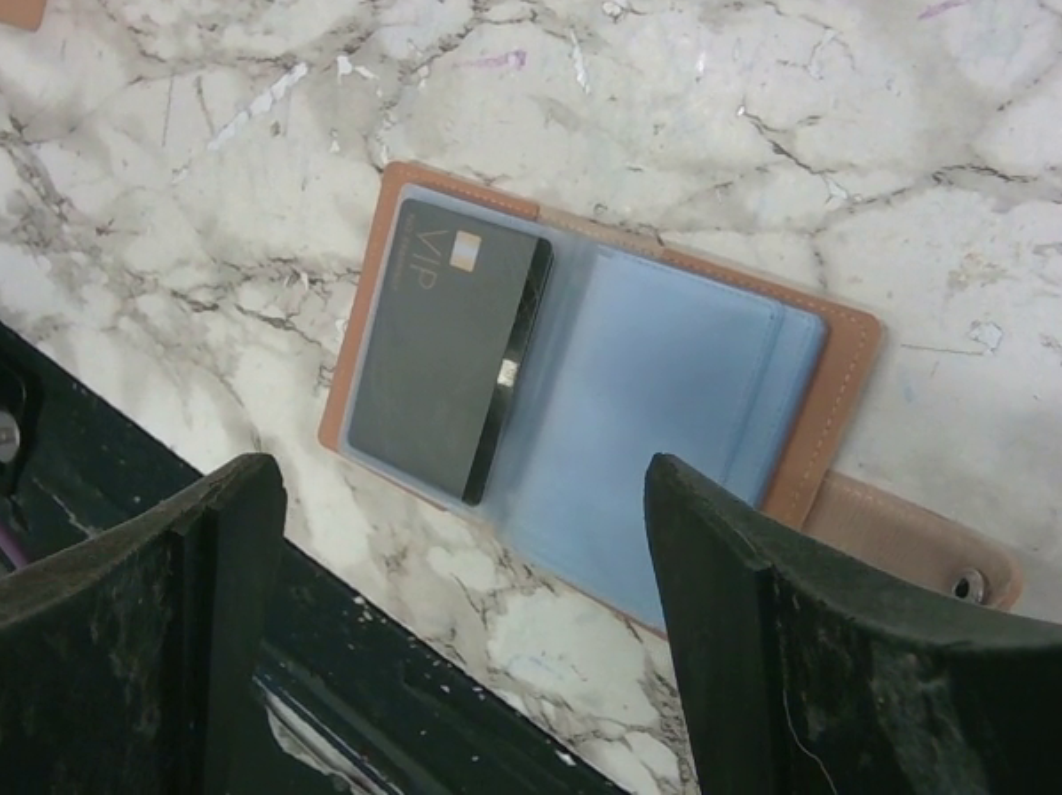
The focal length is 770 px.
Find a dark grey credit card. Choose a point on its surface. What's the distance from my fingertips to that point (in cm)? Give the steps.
Where the fingertips would meet: at (460, 472), depth ≈ 14.9 cm
Dark grey credit card: at (469, 267), depth ≈ 23.5 cm
Ahead = object depth - fingertip depth = 23.5 - 14.9 = 8.6 cm
Right of the fingertips ≈ 0.0 cm
Down from the fingertips ≈ -5.1 cm
Total distance = √(ahead² + right² + down²) = √(8.6² + 0.0² + (-5.1)²) = 10.0 cm
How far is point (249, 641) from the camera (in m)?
0.130
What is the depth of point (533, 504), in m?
0.230
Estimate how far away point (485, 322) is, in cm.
23.3
